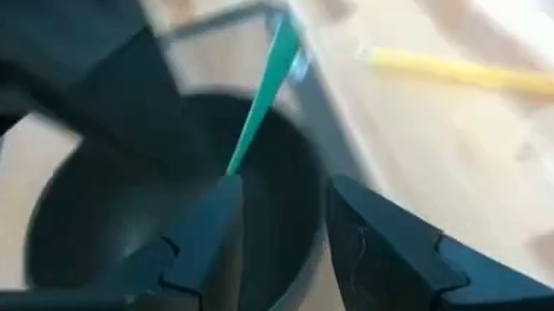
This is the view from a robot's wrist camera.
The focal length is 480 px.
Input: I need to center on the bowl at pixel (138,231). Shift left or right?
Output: left
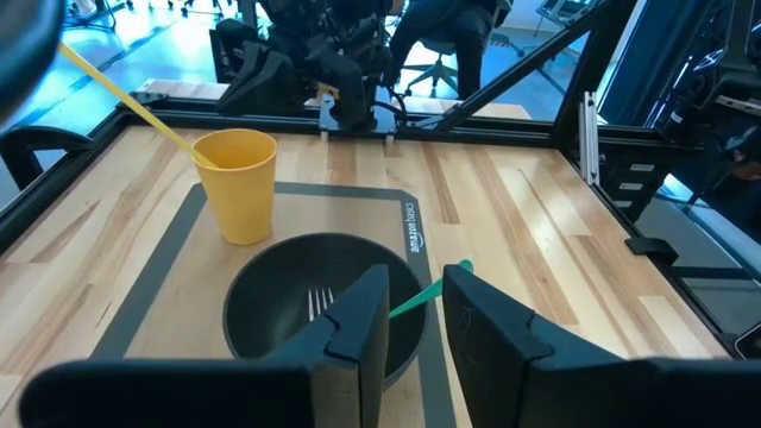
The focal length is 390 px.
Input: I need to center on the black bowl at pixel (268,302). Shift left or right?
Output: left
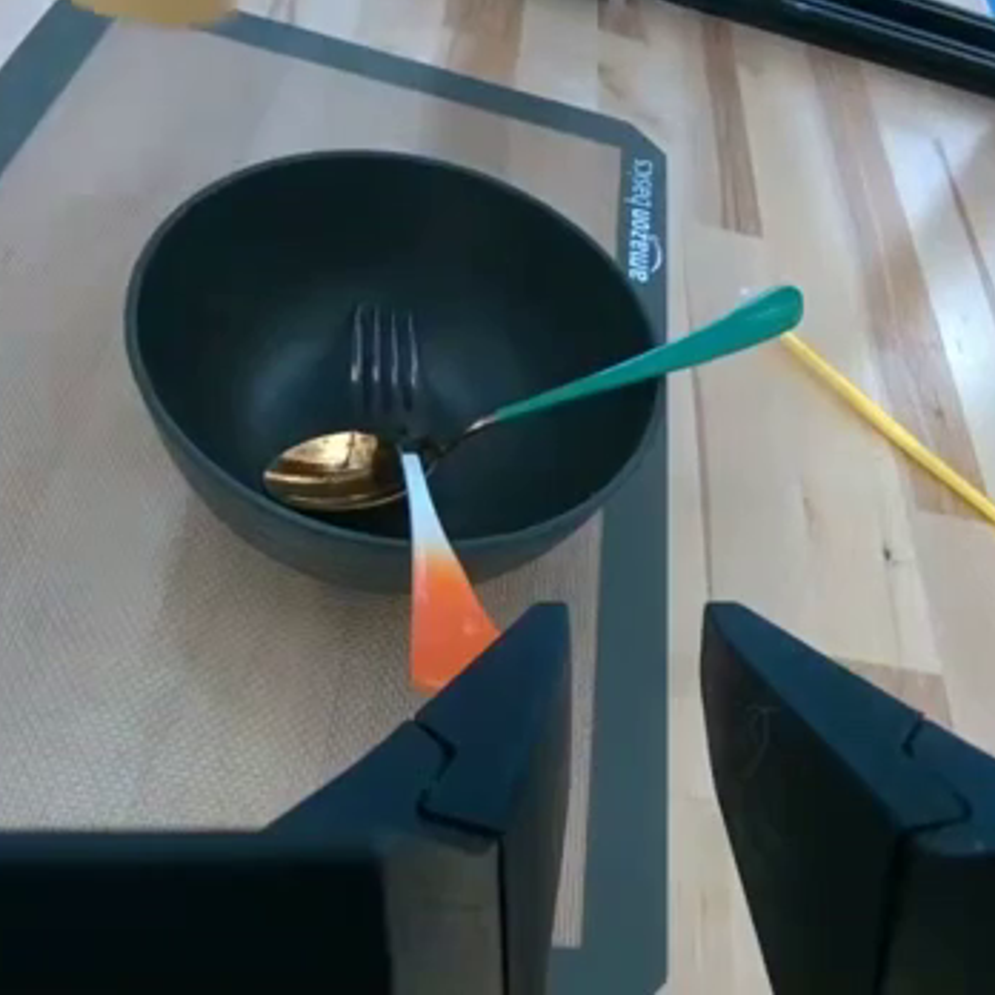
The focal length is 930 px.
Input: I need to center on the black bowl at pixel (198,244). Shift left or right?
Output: left
